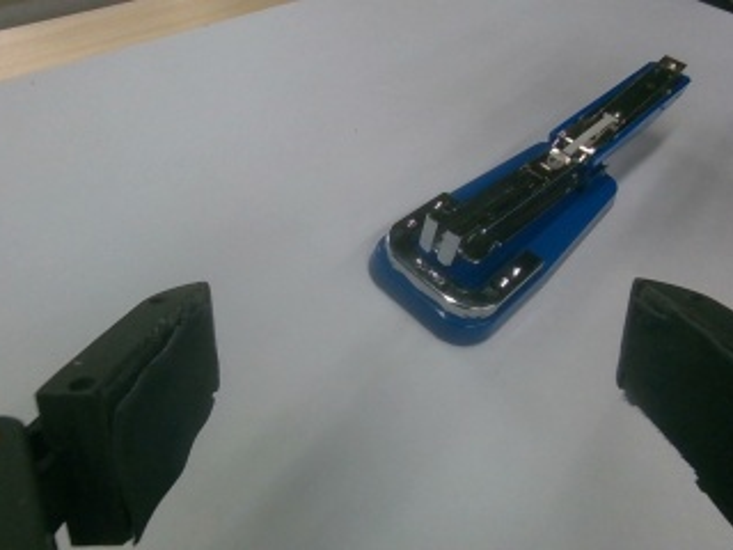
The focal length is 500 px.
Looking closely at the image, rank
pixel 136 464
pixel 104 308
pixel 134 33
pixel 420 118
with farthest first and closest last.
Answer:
pixel 134 33, pixel 420 118, pixel 104 308, pixel 136 464

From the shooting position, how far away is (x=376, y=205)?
0.233m

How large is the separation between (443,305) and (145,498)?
13.0 centimetres

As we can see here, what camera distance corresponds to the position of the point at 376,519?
14.6cm

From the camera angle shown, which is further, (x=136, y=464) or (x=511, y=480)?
(x=511, y=480)

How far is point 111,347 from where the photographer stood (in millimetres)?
71

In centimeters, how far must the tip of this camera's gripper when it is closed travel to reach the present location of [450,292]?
7.2

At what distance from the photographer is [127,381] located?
6.6cm

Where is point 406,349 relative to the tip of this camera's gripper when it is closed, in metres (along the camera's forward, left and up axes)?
(0.071, -0.005, -0.020)

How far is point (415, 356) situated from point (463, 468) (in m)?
0.042

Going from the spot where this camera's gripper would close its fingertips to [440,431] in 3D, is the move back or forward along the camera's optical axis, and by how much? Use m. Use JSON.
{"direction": "forward", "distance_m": 0.052}

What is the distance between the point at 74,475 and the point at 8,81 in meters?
0.281

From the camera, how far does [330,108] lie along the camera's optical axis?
0.916ft

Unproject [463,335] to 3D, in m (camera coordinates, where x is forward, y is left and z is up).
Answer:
(0.184, -0.036, -0.022)

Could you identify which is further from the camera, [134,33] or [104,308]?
[134,33]

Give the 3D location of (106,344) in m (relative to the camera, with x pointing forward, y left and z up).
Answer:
(0.072, 0.038, -0.010)

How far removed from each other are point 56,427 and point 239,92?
0.252 meters

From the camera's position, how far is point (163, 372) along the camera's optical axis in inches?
2.89

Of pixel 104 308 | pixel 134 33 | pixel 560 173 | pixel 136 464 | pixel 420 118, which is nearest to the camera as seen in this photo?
pixel 136 464

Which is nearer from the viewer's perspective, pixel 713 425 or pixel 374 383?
pixel 713 425

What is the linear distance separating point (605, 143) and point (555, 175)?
4.1 cm

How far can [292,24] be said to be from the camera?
339 mm

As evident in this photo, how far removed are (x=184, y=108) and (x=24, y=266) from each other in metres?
0.118

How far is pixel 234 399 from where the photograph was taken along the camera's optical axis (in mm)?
165

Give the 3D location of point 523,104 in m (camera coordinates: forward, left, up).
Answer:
(0.305, -0.097, 0.105)

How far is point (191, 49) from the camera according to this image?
304mm

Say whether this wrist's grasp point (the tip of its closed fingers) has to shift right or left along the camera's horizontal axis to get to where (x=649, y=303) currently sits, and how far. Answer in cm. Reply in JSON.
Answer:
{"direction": "right", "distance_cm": 3.6}
